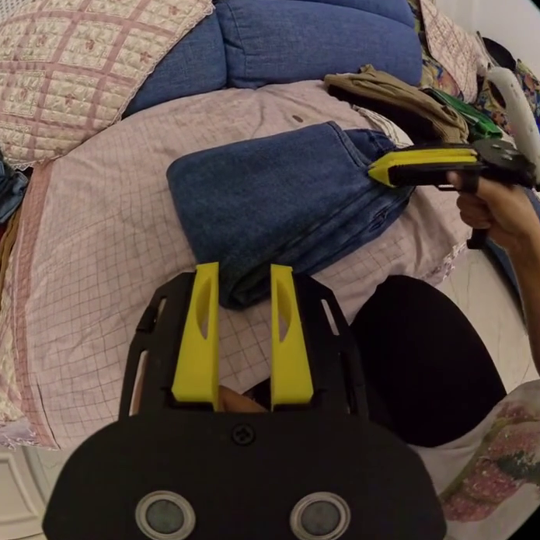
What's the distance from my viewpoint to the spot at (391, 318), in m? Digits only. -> 0.261
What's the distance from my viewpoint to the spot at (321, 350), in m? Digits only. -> 0.078
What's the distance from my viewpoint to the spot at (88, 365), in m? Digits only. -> 0.207
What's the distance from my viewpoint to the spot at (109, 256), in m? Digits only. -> 0.279
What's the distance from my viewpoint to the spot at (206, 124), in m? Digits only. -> 0.439
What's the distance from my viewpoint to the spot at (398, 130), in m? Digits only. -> 0.432
